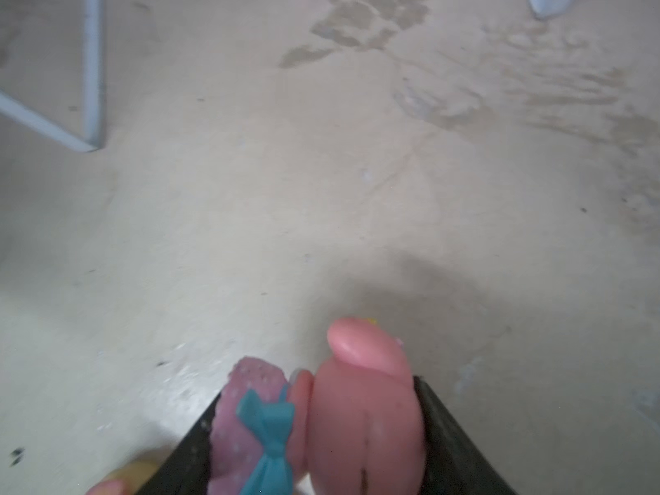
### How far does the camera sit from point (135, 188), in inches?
6.7 in, roughly.

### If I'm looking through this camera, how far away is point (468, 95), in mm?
It's 154 mm away.

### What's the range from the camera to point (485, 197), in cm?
The depth is 14.3 cm.

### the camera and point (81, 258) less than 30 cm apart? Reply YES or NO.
YES.

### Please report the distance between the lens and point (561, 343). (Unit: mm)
128 mm.

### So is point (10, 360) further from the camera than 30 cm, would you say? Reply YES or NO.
NO.

